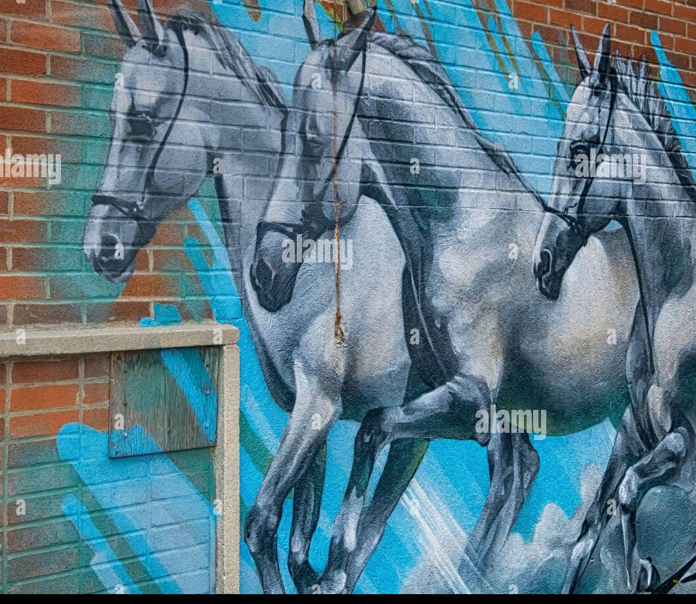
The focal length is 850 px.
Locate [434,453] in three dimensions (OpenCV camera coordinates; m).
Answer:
(0.40, 0.70, 3.97)

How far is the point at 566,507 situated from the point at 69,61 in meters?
3.22

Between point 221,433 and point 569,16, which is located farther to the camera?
point 569,16

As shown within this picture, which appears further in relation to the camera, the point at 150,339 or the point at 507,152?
the point at 507,152

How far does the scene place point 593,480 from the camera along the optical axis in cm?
457

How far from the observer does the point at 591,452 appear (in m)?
4.55

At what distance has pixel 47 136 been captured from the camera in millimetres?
2931

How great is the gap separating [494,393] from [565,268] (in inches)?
31.7

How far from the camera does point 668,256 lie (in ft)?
16.1

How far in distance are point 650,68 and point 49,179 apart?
3.47 meters

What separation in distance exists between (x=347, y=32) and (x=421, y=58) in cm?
42

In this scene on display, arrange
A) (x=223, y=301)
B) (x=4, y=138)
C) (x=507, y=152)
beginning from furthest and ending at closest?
(x=507, y=152)
(x=223, y=301)
(x=4, y=138)

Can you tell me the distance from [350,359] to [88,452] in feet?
3.94

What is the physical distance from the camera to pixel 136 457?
313cm

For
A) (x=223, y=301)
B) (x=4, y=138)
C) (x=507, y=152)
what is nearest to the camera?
(x=4, y=138)

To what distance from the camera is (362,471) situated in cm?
377

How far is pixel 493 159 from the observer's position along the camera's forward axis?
4174 mm

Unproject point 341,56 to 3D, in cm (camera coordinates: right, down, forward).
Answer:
(-3, -107, 368)

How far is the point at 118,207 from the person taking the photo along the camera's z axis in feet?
10.1

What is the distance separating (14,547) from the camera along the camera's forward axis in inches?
113

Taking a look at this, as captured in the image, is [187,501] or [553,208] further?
[553,208]

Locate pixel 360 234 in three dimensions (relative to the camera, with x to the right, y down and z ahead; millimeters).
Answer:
(56, -298, 3727)

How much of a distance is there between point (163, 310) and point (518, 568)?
89.4 inches
